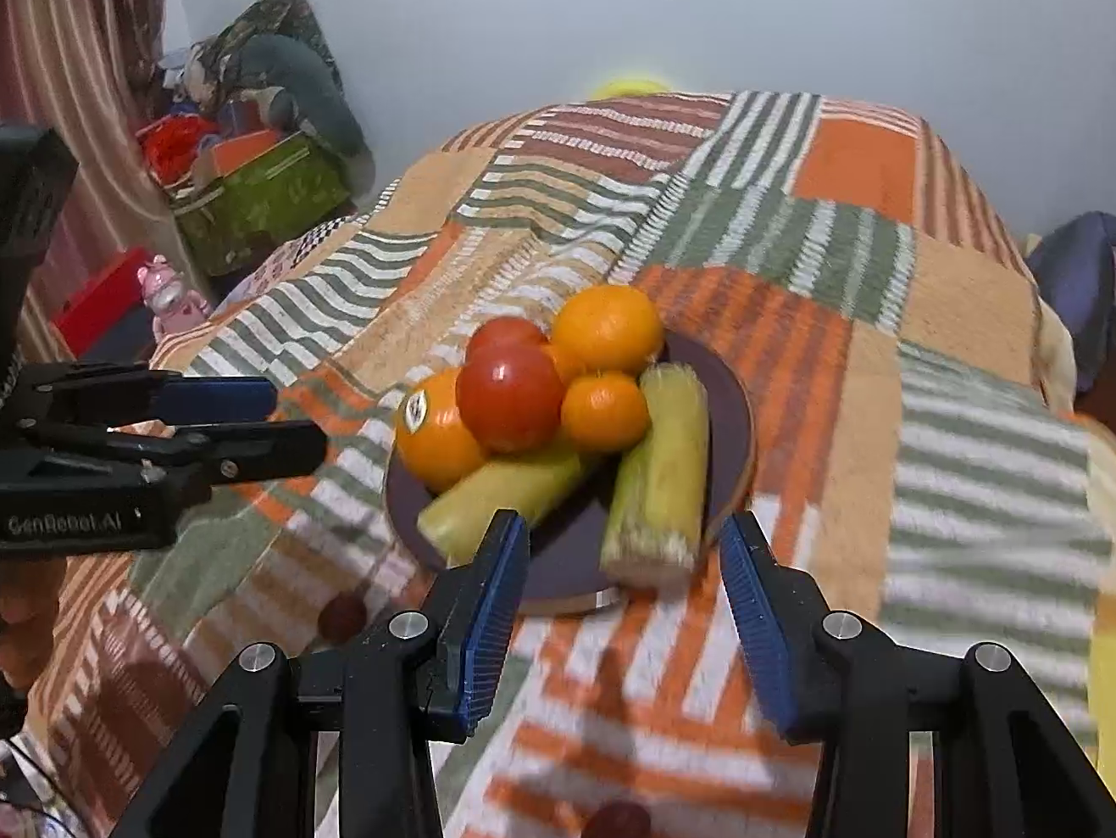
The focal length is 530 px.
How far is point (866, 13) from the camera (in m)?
0.83
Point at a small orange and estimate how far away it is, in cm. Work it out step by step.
Location: (604, 416)
Edge pixels: (561, 418), (646, 408)
Size in pixels = √((646 − 561)² + (418 − 408)²) = 86 px
Real size ≈ 3.3 cm
Distance from the camera = focal length × real size / size in pixels = 530 × 3.3 / 86 = 20.3 cm
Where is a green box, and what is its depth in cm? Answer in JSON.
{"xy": [280, 195], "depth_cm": 119.7}
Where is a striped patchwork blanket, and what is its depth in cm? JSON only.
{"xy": [816, 237], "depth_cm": 36.0}
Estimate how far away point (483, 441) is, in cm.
21.3
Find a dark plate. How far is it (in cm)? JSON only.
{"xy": [567, 581], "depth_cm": 20.3}
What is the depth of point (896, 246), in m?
0.35
